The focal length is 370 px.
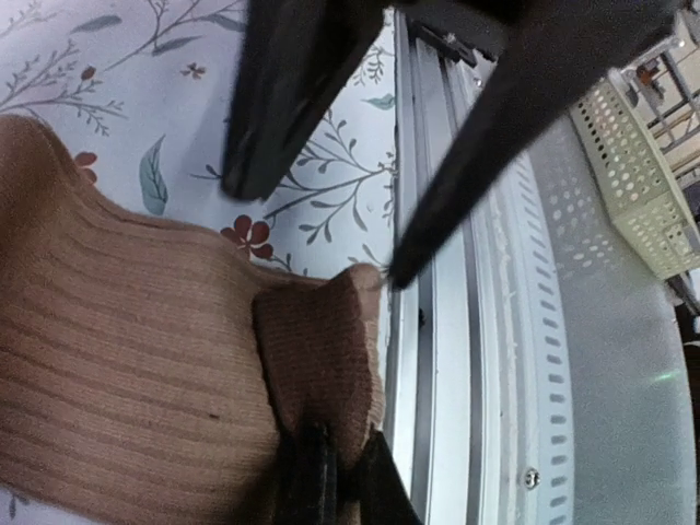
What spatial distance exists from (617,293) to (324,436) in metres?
0.31

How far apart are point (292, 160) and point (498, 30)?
0.217 ft

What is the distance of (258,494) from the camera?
0.263 feet

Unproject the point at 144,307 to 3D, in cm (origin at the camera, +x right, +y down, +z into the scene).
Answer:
(-5.1, 1.3, 8.4)

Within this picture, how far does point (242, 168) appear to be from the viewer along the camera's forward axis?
76 mm

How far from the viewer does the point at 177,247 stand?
9.4cm

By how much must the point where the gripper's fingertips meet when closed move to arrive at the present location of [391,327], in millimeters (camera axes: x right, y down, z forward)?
(16, -26, 41)

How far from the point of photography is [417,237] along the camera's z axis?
65 mm

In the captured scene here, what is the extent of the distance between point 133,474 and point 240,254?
0.224ft

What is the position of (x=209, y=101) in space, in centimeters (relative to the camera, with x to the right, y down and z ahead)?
(-5.4, -6.2, 13.2)

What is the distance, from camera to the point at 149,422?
74 mm

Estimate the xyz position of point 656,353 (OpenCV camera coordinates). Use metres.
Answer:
(0.334, 0.104, 0.296)

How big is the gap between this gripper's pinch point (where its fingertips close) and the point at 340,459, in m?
0.01

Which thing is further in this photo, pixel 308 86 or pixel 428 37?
pixel 428 37

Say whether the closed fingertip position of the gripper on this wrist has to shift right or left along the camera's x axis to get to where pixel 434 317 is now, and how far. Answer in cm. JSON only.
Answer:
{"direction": "right", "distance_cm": 3.6}

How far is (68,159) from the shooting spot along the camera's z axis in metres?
0.09

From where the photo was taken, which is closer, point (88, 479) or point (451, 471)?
point (88, 479)

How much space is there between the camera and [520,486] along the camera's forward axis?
13.2 cm

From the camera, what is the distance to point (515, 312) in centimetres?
17.5

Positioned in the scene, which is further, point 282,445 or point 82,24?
point 82,24

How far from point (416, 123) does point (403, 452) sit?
0.546 ft

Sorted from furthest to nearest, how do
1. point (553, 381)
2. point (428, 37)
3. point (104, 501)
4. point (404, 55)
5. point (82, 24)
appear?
point (428, 37)
point (404, 55)
point (553, 381)
point (82, 24)
point (104, 501)

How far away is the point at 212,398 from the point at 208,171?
7.6cm

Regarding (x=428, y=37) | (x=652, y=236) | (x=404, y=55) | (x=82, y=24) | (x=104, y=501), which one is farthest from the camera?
(x=652, y=236)

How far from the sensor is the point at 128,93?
0.12 m

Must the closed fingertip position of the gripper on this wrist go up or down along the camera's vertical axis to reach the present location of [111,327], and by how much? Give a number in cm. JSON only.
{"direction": "up", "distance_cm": 3.4}
